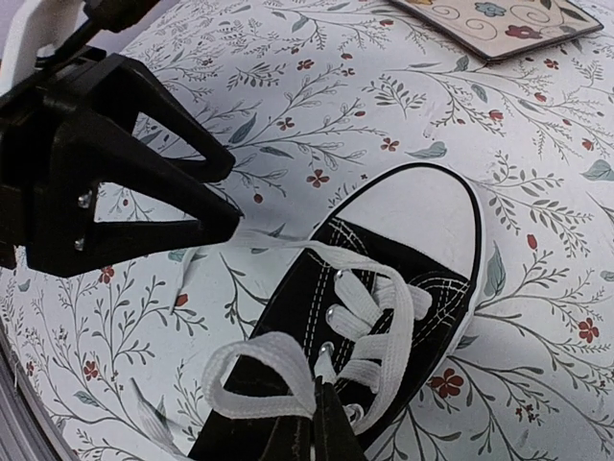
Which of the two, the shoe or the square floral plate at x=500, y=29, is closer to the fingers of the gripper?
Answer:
the shoe
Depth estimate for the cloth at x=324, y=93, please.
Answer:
25.3 centimetres
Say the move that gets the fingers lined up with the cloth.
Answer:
right: 1.3 centimetres; up: 7.9 centimetres
